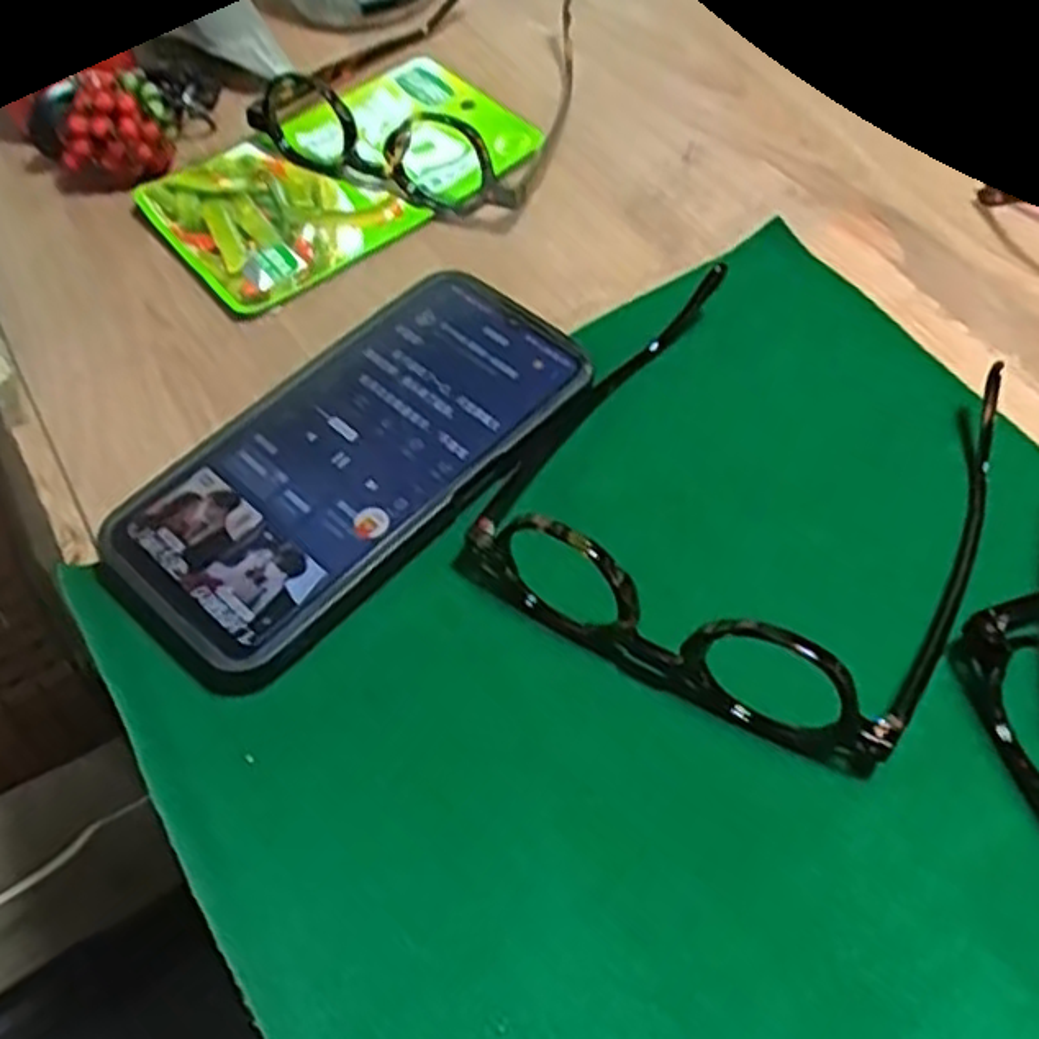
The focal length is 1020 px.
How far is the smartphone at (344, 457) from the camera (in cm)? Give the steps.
Edge pixels: (151, 635), (525, 307)
Real span parallel to the image plane ≈ 17.0 cm
Span in the image = √((525 − 151)² + (635 − 307)²) = 497 px
Depth = focal length × real span / span in the image = 1020 × 17.0 / 497 = 34.9 cm
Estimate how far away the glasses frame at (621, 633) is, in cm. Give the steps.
Edge pixels: (523, 458), (945, 651)
Real span parallel to the image plane ≈ 14.6 cm
Span in the image = √((945 − 523)² + (651 − 458)²) = 464 px
Depth = focal length × real span / span in the image = 1020 × 14.6 / 464 = 32.1 cm
